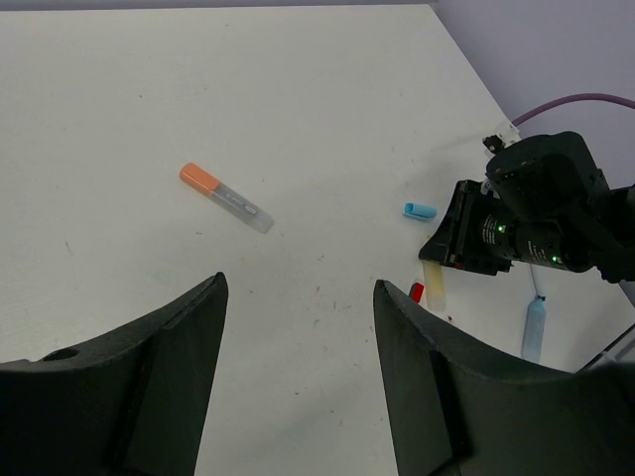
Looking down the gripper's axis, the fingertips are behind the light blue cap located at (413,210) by 28.6 centimetres.
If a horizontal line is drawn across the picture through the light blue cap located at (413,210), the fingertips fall below it.
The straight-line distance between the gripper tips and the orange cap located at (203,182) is 32.7 centimetres.
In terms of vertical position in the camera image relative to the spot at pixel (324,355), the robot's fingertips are further up.
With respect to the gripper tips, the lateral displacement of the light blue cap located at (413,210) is 13.3 centimetres right.
